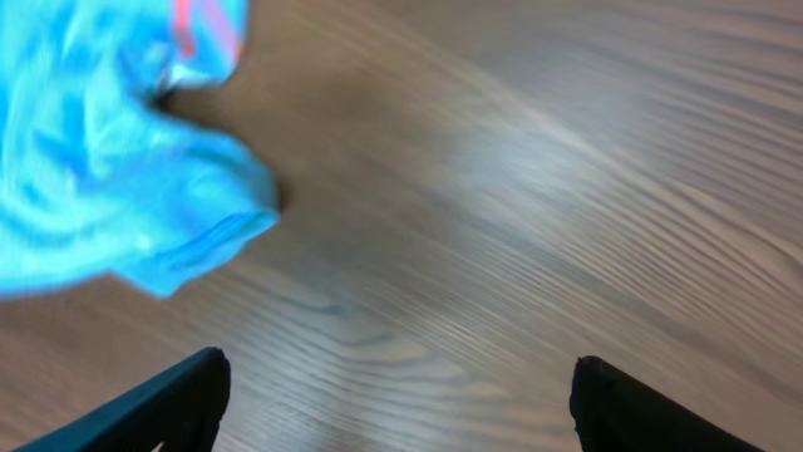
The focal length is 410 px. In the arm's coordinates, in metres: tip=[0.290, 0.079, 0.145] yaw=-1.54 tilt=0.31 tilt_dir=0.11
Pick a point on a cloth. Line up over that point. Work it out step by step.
Cloth: at (138, 193)
Spot straight below the gripper: (407, 244)
Gap right in the image ≈ -0.149 m
Gap up in the image ≈ 0.031 m
Image right, in the arm's axes = (cos(yaw), sin(yaw)) = (cos(-1.54), sin(-1.54)) = (0.031, -1.000)
Image up, in the arm's axes = (-sin(yaw), cos(yaw)) = (1.000, 0.031)
Move = gap right × image right + gap up × image up = -0.149 × (0.031, -1.000) + 0.031 × (1.000, 0.031) = (0.026, 0.150) m
Target = tip + move = (0.290, 0.079) + (0.026, 0.150) = (0.316, 0.229) m
Distance to move = √(0.026² + 0.150²) = 0.152 m
Already lined up (within 0.02 m)? 0.152 ≥ 0.02, so no
